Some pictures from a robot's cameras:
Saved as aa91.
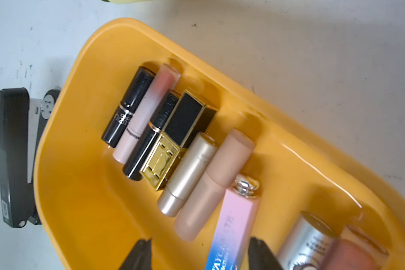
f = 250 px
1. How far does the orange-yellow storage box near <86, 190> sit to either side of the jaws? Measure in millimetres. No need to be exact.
Left 103 mm.
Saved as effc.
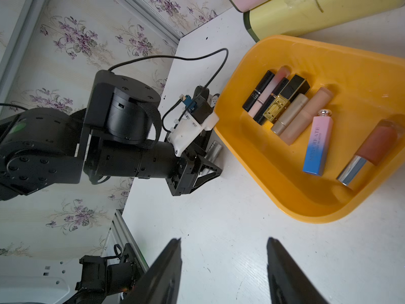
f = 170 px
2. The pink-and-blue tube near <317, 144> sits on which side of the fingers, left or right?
Right.
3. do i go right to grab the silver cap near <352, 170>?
Yes.
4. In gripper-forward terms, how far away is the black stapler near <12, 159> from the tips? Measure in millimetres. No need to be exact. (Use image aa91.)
160 mm.
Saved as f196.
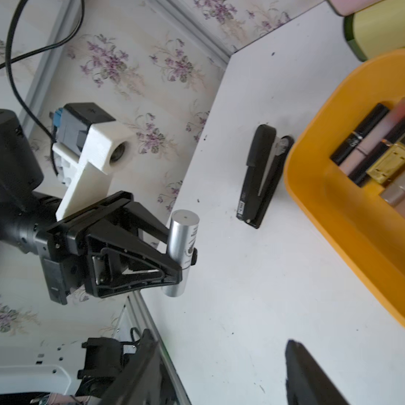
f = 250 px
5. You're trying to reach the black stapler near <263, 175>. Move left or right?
Right.
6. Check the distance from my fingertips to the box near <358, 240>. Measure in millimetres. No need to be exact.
219 mm.
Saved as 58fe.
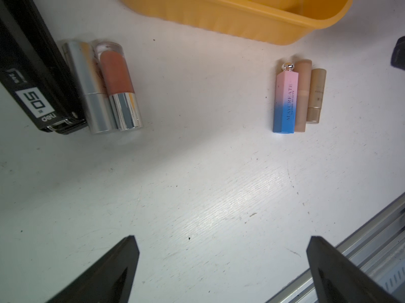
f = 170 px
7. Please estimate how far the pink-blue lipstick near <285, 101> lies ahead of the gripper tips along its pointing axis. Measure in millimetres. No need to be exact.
143 mm.
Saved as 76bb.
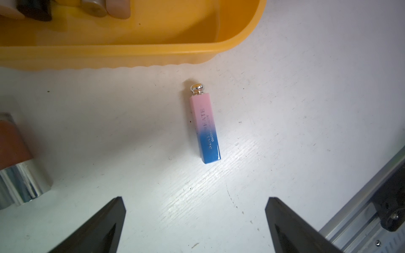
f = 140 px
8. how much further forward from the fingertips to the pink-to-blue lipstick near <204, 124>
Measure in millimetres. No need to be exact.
71 mm.
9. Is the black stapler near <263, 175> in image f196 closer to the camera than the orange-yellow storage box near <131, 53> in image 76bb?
No.
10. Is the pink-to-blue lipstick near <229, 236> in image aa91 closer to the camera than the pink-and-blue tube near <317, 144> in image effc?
Yes.
